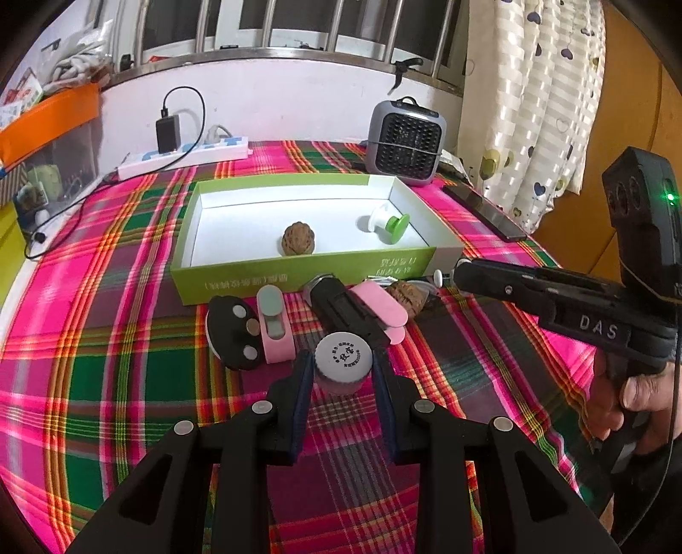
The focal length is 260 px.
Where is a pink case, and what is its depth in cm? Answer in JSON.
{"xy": [274, 328], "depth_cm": 14.8}
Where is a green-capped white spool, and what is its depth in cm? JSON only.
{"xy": [387, 221], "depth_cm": 24.9}
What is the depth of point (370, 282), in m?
0.182
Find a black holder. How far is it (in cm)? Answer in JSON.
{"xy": [232, 336], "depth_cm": 13.4}
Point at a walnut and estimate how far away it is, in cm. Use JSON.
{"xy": [298, 240], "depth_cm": 20.0}
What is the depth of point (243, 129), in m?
0.446
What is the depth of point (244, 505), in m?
0.040
